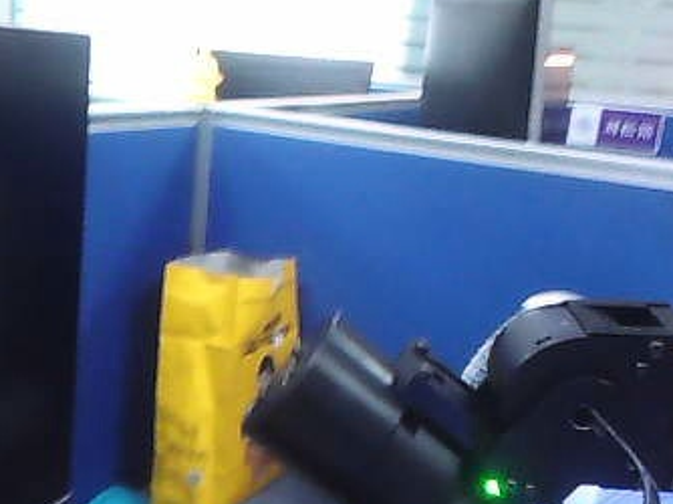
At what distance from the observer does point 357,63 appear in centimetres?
162.3

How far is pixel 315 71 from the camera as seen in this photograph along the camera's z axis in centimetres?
146.6

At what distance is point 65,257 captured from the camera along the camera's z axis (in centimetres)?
62.5

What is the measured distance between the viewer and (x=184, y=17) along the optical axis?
2483mm

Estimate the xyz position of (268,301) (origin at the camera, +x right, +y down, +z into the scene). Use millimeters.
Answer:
(-67, 49, 902)

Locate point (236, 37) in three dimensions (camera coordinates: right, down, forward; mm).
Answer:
(-266, -571, 2432)

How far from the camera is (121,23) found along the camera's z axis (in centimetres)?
255.6

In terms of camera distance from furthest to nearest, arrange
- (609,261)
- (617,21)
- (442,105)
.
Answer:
(617,21) > (442,105) > (609,261)

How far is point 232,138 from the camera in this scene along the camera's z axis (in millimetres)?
1001

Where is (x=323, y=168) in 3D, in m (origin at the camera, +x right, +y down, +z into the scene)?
(-0.014, -0.087, 0.955)

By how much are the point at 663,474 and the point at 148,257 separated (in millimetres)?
691

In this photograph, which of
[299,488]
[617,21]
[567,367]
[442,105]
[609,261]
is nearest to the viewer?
[567,367]

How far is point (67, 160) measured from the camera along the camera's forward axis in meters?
0.606

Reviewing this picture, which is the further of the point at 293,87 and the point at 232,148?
the point at 293,87

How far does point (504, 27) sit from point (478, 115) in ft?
0.327

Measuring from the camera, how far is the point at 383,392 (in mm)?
347

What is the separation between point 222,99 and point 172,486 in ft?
1.835

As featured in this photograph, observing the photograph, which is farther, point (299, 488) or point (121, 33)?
point (121, 33)

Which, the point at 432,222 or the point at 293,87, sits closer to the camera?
the point at 432,222

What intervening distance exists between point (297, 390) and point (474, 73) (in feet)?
2.535

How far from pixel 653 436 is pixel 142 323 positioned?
0.697 metres

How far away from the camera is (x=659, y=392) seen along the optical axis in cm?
33.1

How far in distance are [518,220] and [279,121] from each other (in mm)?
276
